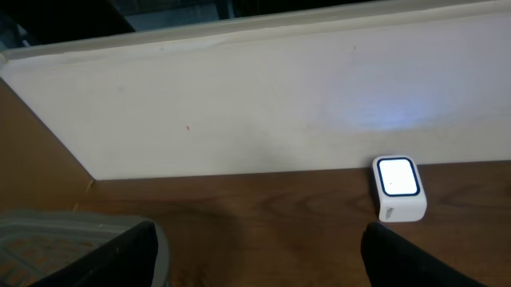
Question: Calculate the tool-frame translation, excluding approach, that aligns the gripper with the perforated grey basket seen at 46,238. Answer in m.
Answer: Move 0.280 m left and 0.192 m down.

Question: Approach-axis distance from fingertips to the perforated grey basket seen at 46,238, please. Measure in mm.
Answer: The perforated grey basket seen at 46,238: 179 mm.

